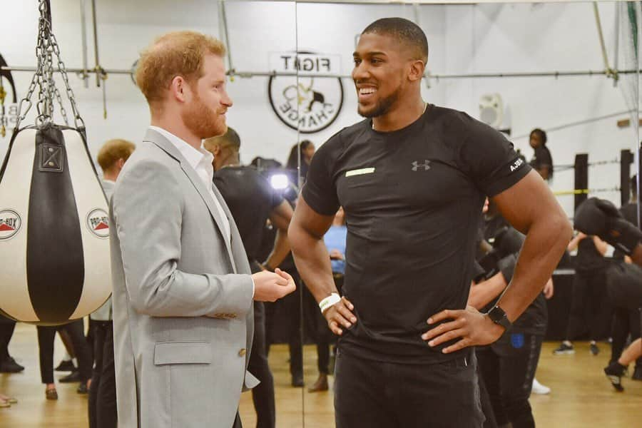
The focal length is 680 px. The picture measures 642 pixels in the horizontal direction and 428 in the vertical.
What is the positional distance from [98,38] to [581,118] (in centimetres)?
264

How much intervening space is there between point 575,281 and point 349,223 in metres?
2.34

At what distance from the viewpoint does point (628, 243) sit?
2715 millimetres

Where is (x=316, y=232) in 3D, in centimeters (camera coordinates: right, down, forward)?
(-1, 5, 204)

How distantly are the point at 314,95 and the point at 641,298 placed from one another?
78.7 inches

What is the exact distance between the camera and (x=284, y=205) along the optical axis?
3064 mm

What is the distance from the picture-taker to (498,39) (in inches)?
144

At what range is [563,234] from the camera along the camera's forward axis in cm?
166

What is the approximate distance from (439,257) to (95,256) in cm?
101

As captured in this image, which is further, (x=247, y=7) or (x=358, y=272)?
(x=247, y=7)

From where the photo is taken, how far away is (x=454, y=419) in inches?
63.8

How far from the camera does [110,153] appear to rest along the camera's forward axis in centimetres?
286

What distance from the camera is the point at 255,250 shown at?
9.53ft

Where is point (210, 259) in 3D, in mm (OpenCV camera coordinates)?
(-224, 92, 1386)

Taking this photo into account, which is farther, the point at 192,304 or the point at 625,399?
the point at 625,399

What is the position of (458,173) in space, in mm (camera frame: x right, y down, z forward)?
(332, -97, 1648)

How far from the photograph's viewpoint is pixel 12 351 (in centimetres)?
356

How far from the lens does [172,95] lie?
143 centimetres

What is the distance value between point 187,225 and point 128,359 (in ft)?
1.00

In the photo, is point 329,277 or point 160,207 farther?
point 329,277

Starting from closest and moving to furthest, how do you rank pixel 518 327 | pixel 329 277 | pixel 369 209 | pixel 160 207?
pixel 160 207 → pixel 369 209 → pixel 329 277 → pixel 518 327

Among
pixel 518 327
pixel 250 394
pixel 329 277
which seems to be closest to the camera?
pixel 329 277

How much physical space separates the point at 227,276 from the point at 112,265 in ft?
0.86
